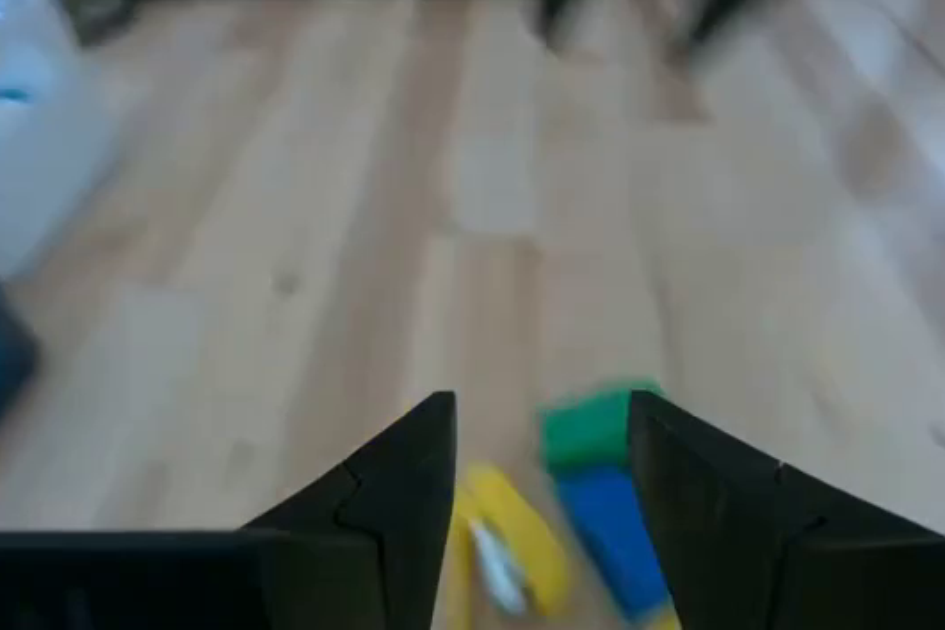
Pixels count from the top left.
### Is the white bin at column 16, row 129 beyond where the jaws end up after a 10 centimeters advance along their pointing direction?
yes

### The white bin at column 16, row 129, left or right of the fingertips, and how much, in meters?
left by 0.207 meters

